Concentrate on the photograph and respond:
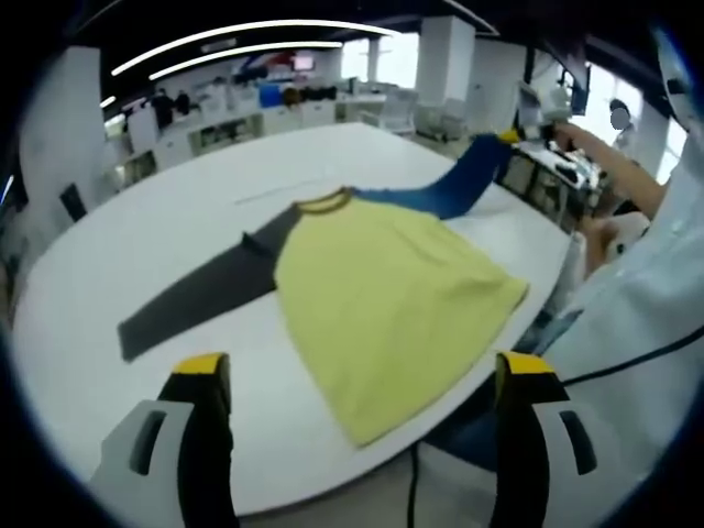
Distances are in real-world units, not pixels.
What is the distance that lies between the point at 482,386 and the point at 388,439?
5.21 inches

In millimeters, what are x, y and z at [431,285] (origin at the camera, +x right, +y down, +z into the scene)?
(106, 42, 338)

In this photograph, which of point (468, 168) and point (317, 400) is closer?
point (317, 400)

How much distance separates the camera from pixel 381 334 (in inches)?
10.98

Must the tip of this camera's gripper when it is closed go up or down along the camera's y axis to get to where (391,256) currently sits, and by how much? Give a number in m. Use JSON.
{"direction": "up", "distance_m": 0.052}

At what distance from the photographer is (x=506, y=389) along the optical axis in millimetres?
73

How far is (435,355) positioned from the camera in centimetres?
25.8

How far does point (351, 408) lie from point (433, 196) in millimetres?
493

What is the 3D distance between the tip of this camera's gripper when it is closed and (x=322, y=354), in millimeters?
154

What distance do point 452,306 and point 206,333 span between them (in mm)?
350

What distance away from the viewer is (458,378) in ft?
0.77

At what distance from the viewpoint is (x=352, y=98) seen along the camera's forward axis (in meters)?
2.44

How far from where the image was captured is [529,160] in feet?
1.84

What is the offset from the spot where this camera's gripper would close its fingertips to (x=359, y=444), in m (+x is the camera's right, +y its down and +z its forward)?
(0.001, 0.141, 0.057)

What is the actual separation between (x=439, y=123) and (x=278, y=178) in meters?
3.29

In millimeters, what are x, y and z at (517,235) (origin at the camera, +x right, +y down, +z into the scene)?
(363, -50, 453)

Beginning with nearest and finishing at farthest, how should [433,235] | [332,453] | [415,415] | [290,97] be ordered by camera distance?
[332,453]
[415,415]
[433,235]
[290,97]

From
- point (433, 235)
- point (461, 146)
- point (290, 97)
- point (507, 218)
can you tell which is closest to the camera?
point (433, 235)

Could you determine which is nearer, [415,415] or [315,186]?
[415,415]

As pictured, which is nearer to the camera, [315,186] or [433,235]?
[433,235]

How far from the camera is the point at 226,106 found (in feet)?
5.34

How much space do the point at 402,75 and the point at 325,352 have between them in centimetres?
559.1

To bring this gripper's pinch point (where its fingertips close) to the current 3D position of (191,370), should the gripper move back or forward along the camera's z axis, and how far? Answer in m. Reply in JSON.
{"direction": "back", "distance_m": 0.052}

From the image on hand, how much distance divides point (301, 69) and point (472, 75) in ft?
11.60

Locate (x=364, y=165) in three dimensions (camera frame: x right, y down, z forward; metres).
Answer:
(0.011, -0.278, 0.669)

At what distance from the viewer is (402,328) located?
0.29m

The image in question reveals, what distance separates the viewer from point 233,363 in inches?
9.26
